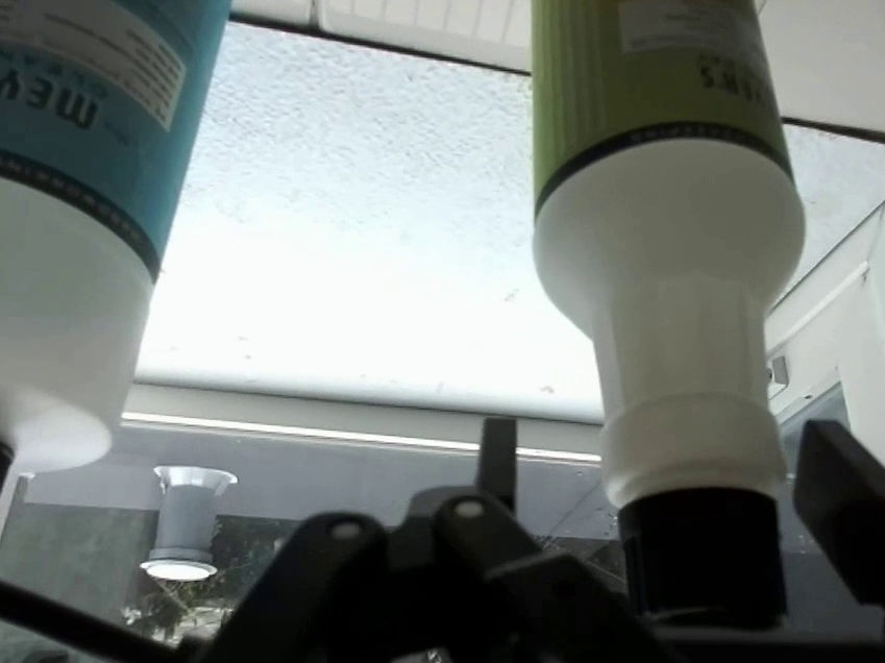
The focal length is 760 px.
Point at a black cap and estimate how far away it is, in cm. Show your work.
Location: (702, 558)
Edges: (626, 568), (780, 554)
Size in the image = sqrt((780 - 626)^2 + (568 - 554)^2) = 155 px
Physical size: about 3.0 cm
Depth = focal length * physical size / size in the image = 760 * 3.0 / 155 = 14.7 cm
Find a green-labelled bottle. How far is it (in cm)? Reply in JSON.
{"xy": [675, 250], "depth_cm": 17.1}
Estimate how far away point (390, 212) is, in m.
0.36
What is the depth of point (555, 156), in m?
0.19
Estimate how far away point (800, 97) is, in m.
0.30
